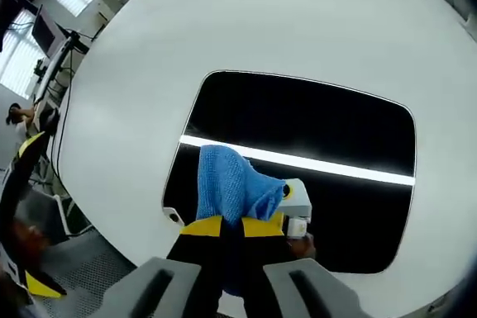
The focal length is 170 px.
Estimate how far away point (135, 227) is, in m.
0.162
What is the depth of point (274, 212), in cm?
11.4
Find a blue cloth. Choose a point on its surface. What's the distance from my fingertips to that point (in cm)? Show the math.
Where the fingertips would meet: pixel (236, 210), depth ~ 12.8 cm
Blue cloth: pixel (233, 191), depth ~ 10.7 cm
Forward = object depth - fingertip depth = 10.7 - 12.8 = -2.1 cm
Right of the fingertips ~ -0.4 cm
Down from the fingertips ~ -2.3 cm
Total distance = sqrt(forward**2 + right**2 + down**2) = sqrt((-2.1)**2 + (-0.4)**2 + (-2.3)**2) = 3.1 cm
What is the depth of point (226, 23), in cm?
21.1
